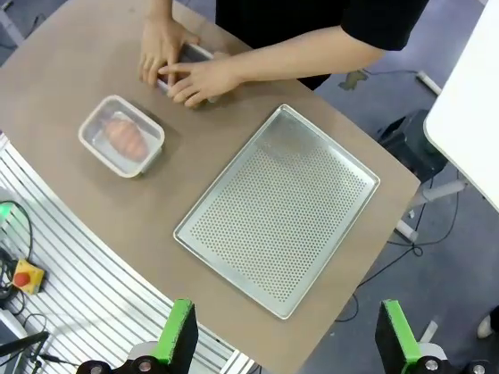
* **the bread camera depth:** 0.647 meters
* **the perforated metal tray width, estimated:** 0.309 meters
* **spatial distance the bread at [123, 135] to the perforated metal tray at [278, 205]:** 0.388 meters
